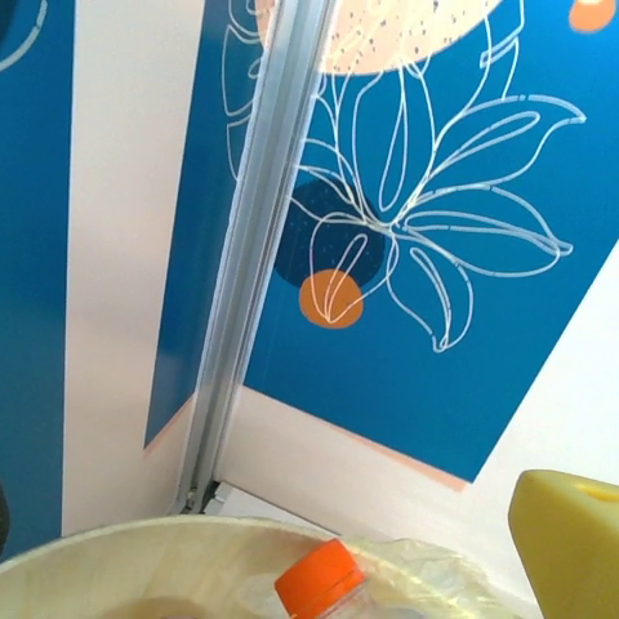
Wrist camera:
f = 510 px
> alignment move for the orange-capped bottle located at [325, 583]?
right 0.025 m, down 0.092 m
> gap between jaw tips and the aluminium post located at [248, 257]?
approx. 0.381 m
> How far ahead, along the approach direction, is the orange-capped bottle located at [325, 583] from the gripper fingers?
approx. 0.049 m
